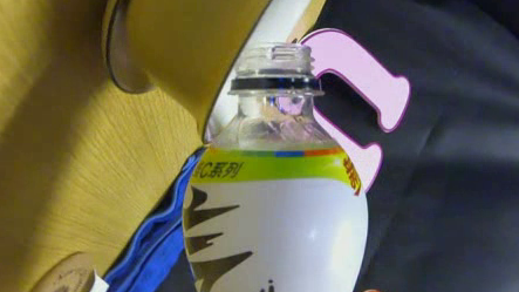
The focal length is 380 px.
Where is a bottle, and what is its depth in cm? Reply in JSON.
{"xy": [273, 202], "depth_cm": 9.2}
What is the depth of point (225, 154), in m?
0.099
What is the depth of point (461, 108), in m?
0.684
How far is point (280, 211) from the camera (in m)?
0.092
